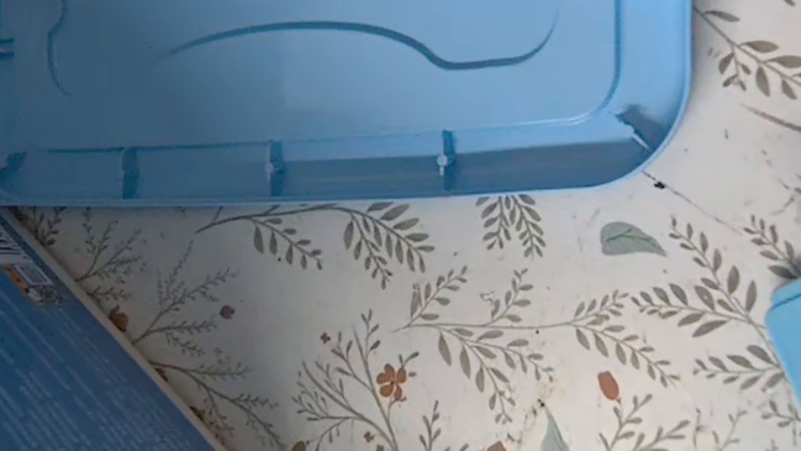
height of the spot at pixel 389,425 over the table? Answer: Its height is 0 mm.
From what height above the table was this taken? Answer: The camera is at 288 mm.
